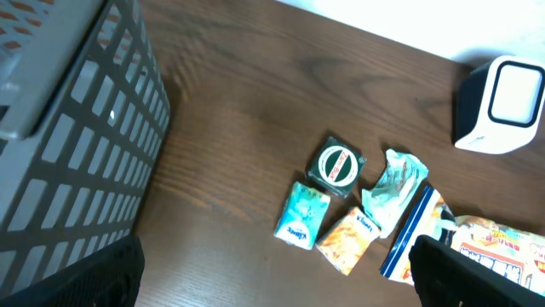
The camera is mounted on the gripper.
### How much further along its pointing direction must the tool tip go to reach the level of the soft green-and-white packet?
228 mm.

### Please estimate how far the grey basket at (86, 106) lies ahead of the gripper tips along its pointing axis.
87 mm.

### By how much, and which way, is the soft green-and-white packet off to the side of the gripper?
145 mm to the right.

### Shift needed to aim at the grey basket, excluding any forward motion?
111 mm to the left, 26 mm up.

